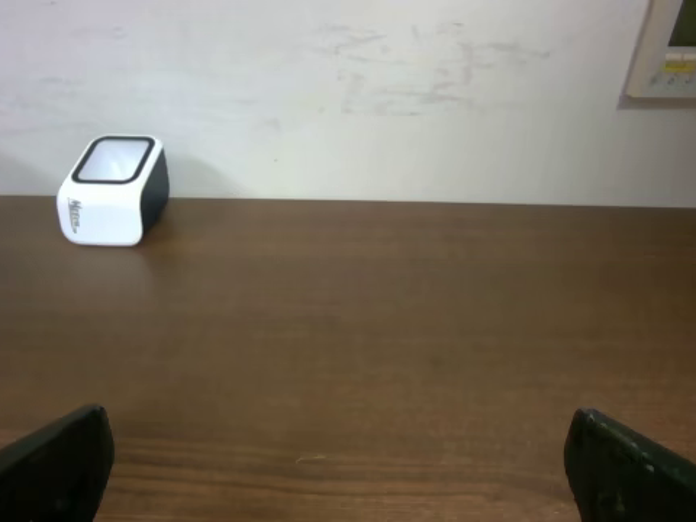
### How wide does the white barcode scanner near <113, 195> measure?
11.9 centimetres

